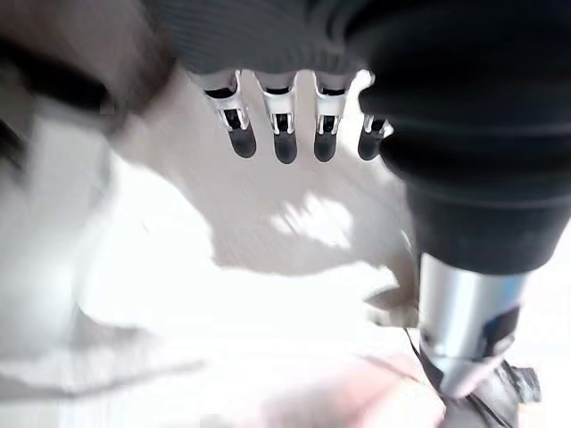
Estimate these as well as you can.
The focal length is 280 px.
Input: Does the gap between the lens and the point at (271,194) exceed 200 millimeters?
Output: Yep
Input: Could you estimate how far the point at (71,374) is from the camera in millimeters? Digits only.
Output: 382
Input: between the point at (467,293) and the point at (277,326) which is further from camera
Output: point at (277,326)
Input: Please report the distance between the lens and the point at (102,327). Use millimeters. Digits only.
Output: 381
